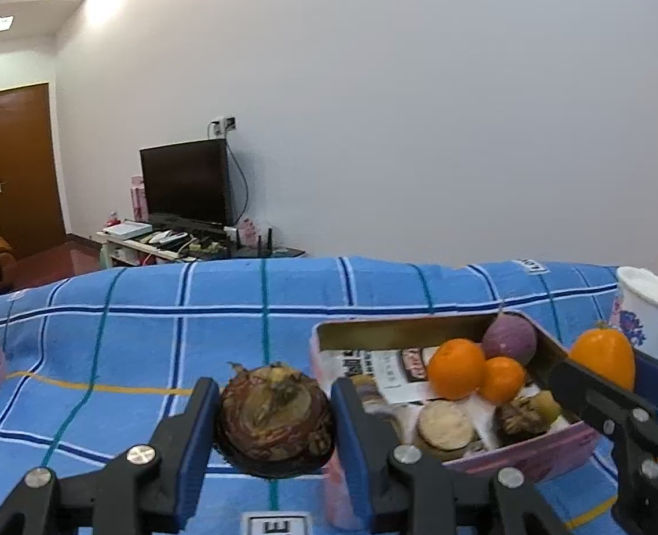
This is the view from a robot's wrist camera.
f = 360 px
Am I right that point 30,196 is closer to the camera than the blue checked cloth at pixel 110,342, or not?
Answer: No
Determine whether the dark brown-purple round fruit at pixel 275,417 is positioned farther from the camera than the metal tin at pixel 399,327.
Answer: No
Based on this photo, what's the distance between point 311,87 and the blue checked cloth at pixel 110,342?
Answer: 142.3 cm or so.
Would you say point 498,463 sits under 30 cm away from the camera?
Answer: Yes
